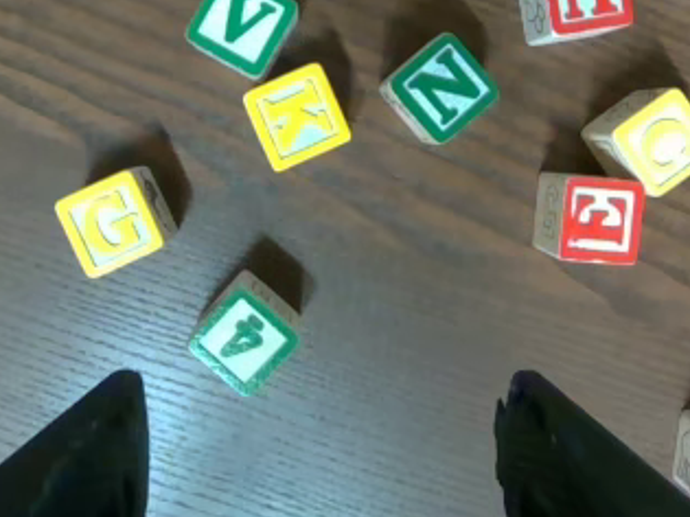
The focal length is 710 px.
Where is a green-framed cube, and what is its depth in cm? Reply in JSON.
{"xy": [248, 16], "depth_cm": 24.8}
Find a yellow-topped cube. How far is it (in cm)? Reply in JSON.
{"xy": [292, 106], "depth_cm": 24.9}
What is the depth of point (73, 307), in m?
0.28
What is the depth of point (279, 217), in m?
0.28
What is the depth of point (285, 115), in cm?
25.0
